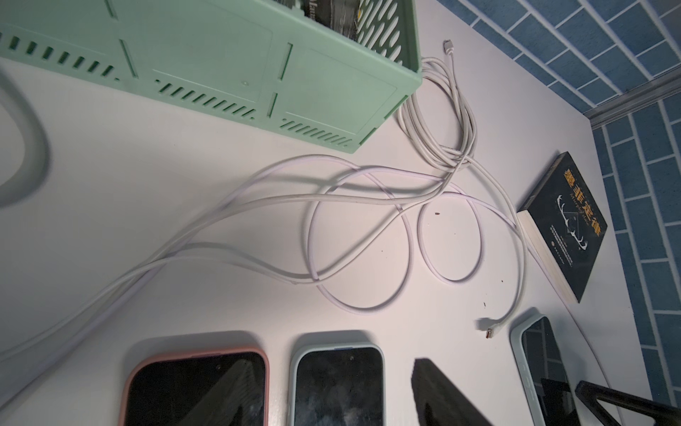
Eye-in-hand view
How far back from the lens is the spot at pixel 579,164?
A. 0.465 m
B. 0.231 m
A
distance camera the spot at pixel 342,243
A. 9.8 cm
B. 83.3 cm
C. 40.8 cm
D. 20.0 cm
D
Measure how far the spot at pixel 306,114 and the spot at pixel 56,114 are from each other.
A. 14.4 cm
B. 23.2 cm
A
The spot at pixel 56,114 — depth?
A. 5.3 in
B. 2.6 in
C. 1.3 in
A
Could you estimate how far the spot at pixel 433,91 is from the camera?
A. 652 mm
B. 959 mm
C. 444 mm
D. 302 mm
D
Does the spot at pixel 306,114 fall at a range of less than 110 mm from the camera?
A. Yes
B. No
B
